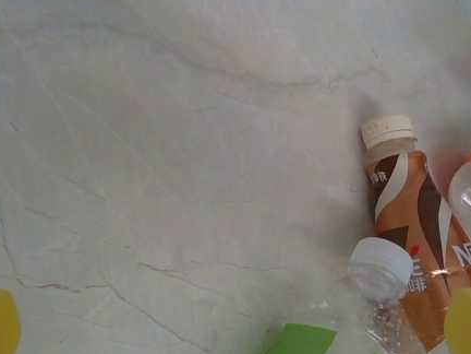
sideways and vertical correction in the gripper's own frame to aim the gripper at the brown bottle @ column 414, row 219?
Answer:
To center the brown bottle @ column 414, row 219 on the tool axis, the gripper moves 0.110 m to the right and 0.076 m down.
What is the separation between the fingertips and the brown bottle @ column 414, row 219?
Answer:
The gap between the jaw tips and the brown bottle @ column 414, row 219 is about 0.195 m.
